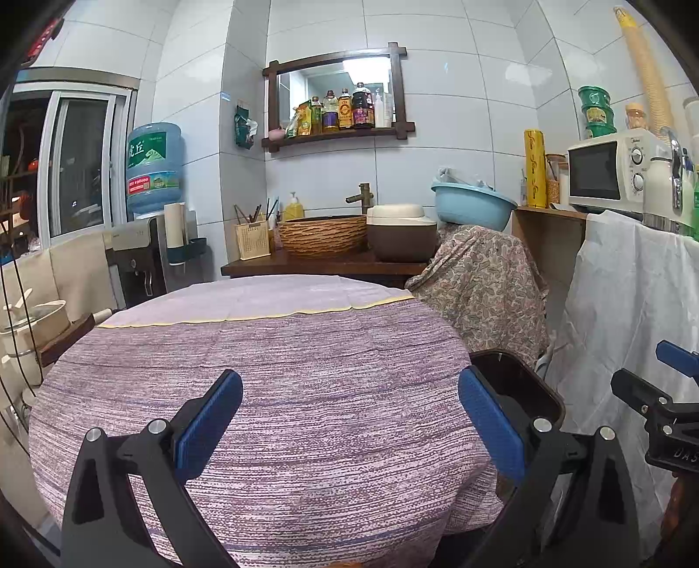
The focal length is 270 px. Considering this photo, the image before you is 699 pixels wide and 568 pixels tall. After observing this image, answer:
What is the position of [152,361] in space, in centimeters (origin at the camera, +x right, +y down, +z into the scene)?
(-31.2, 10.8, 32.7)

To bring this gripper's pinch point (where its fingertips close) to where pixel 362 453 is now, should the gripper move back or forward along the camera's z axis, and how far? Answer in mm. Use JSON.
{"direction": "forward", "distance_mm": 75}

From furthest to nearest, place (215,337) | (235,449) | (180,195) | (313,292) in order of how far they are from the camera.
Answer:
(180,195), (313,292), (215,337), (235,449)

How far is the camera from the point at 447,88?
0.988 metres

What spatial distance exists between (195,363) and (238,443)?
6.99 inches

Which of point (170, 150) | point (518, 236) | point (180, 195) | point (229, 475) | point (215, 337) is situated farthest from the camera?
point (518, 236)

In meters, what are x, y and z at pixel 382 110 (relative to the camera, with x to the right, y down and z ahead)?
(0.147, -0.840, 1.027)

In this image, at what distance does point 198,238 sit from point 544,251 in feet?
5.362

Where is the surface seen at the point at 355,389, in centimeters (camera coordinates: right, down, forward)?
(0.6, 11.0, 29.1)

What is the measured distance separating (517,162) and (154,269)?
66.83 inches

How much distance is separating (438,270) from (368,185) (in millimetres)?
570

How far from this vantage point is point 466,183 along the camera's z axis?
885 mm

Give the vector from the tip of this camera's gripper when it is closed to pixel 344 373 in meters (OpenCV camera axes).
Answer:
(-0.008, 0.066, 0.192)

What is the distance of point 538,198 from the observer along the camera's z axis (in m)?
0.895

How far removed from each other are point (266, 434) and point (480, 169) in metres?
1.352

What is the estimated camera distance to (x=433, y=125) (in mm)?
1076

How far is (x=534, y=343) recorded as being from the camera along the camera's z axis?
32.71 inches

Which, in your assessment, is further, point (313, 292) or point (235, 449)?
point (313, 292)

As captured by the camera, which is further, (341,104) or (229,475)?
(341,104)

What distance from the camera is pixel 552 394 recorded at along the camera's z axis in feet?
1.362

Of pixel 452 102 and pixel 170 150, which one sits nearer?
pixel 170 150

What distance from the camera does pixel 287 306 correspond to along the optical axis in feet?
1.750

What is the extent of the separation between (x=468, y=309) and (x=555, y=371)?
0.384 meters

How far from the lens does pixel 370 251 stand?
3.493ft

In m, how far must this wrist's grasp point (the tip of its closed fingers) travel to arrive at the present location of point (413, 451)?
0.140

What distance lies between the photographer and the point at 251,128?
0.997 meters

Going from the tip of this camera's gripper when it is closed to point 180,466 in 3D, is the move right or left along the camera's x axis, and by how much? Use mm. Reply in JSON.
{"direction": "left", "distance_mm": 50}
